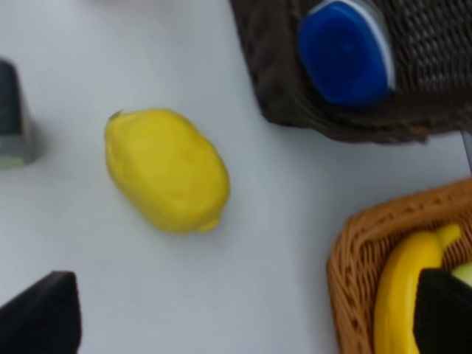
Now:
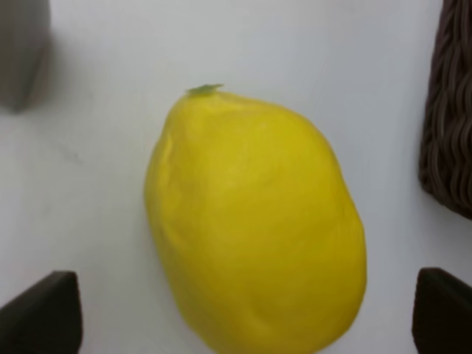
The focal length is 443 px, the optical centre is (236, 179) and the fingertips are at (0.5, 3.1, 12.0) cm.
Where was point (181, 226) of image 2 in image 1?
[128, 175]
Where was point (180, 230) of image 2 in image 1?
[128, 177]
